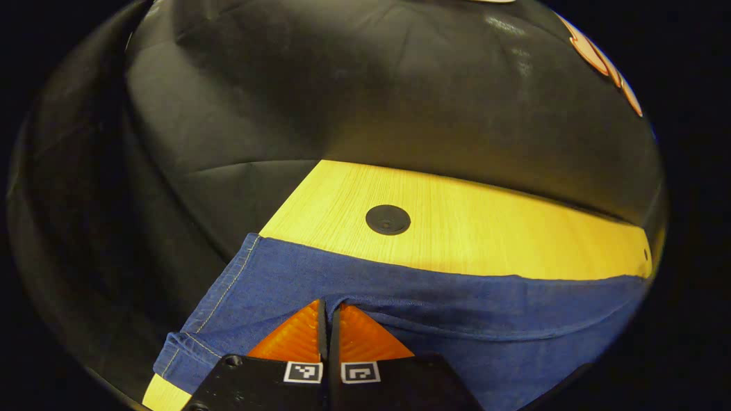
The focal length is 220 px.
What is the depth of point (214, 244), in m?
0.538
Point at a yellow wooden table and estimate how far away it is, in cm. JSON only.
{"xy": [479, 227], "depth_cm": 23.2}
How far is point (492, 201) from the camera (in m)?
0.268
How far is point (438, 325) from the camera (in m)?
0.138
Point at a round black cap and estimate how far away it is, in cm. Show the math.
Pixel: (388, 220)
Endpoints: (365, 219), (410, 219)
Span in the image = 410 − 365 = 45 px
Physical span ≈ 5.3 cm
Distance = focal length × physical span ÷ span in the image = 220 × 5.3 ÷ 45 = 25.9 cm
